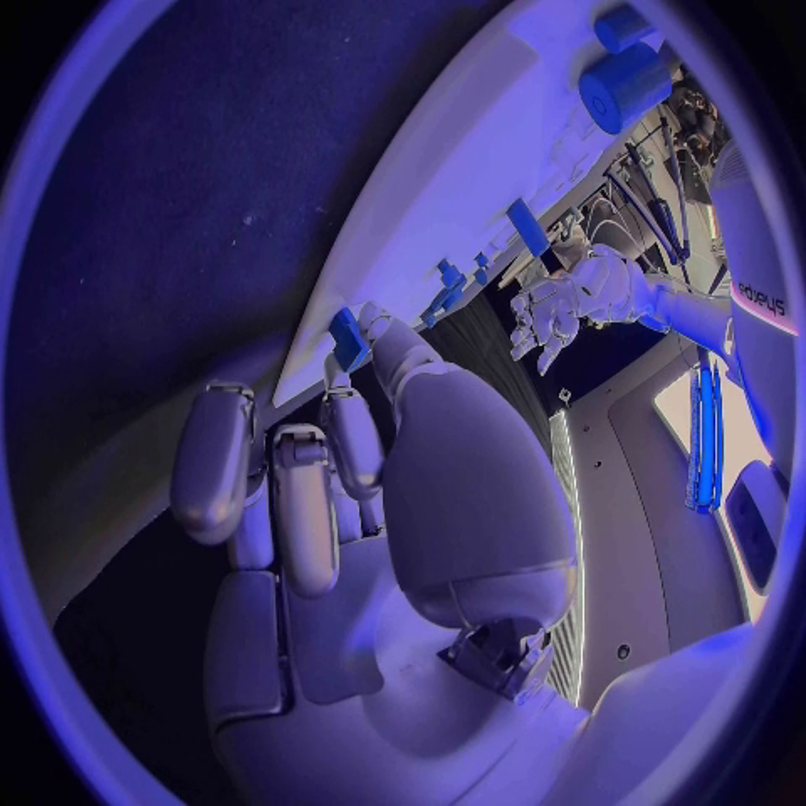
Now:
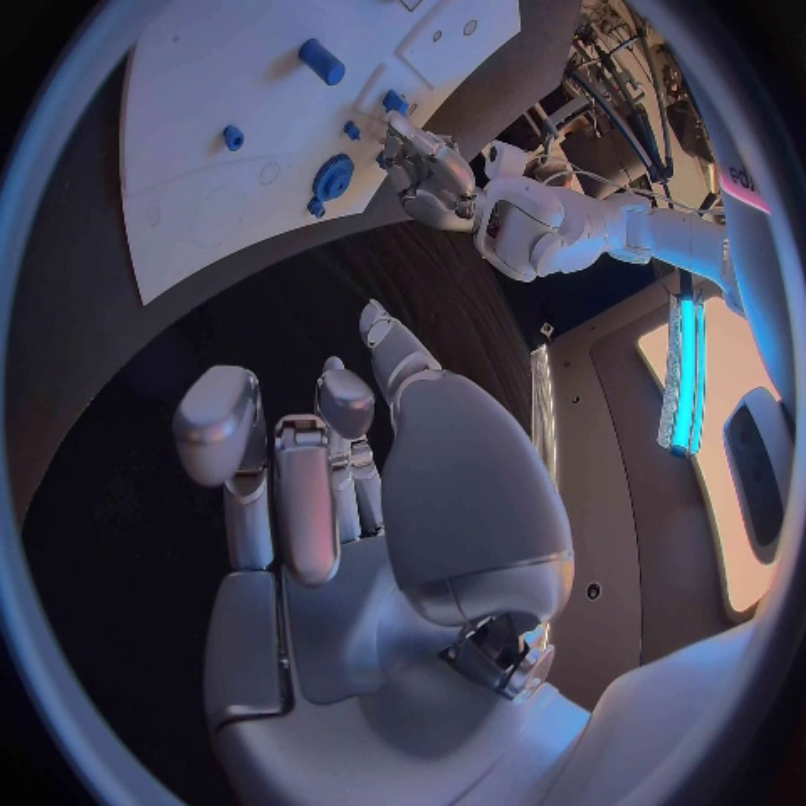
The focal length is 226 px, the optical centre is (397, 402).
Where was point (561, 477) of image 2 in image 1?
[586, 540]
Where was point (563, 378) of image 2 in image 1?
[583, 444]
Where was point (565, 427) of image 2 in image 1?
[587, 493]
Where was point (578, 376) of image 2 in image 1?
[597, 440]
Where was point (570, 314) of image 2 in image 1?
[587, 379]
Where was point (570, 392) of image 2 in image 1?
[591, 457]
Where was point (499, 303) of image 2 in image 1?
[520, 373]
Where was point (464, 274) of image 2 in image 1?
[489, 348]
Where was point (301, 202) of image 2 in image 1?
[419, 312]
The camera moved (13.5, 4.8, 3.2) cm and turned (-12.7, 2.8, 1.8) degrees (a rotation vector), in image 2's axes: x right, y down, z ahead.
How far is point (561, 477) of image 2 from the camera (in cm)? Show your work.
Match in image 1: (586, 540)
Lens distortion: too large to triangulate
Depth by eye ≈ 128.6 cm
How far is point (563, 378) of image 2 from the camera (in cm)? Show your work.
Match in image 1: (583, 444)
Lens distortion: too large to triangulate
Depth by eye ≈ 185.0 cm
